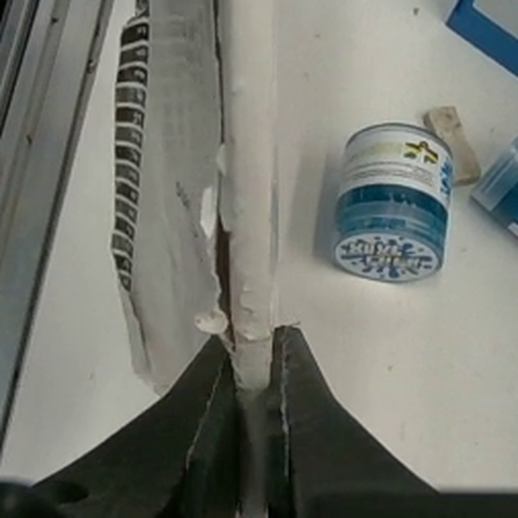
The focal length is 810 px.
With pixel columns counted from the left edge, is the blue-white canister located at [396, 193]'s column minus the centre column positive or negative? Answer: positive
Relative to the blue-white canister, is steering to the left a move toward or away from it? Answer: away from
